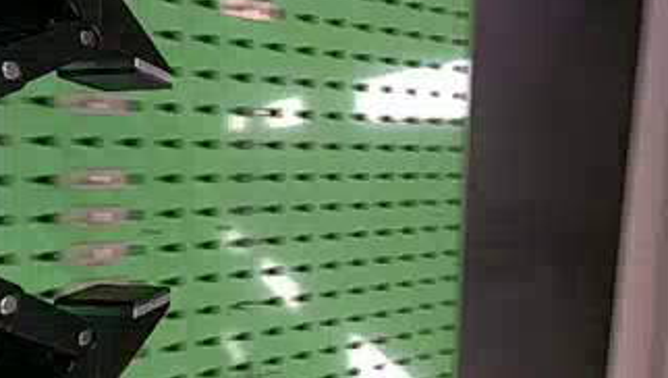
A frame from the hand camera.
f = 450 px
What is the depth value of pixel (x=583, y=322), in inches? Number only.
44.7
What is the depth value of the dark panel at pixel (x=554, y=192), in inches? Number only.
40.8
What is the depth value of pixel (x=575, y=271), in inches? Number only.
43.2
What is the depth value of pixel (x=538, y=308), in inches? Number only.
41.7
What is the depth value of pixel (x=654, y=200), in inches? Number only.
49.5
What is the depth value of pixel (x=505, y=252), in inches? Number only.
39.1
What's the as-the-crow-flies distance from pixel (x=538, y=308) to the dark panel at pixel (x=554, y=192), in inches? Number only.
11.2
